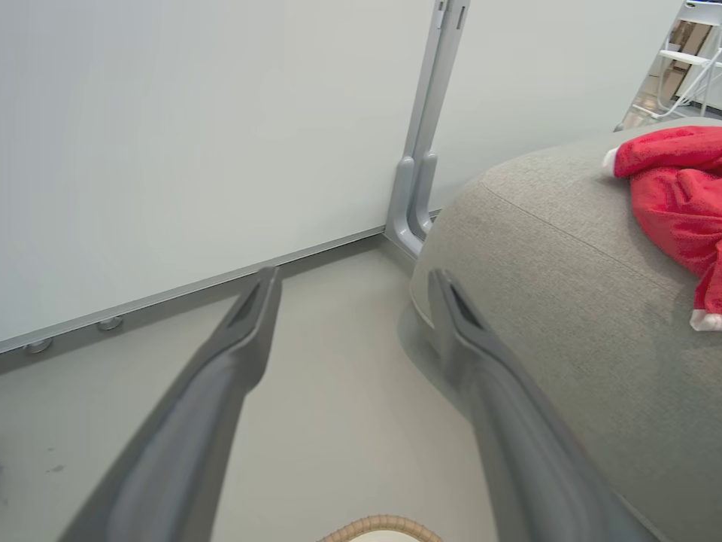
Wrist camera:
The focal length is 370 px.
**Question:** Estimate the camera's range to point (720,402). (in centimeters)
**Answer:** 30.6cm

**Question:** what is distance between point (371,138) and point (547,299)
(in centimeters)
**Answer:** 40.2cm

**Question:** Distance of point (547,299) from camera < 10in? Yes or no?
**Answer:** no

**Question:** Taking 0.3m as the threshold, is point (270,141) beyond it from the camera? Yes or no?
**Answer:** yes

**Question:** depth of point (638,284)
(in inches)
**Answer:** 13.7in

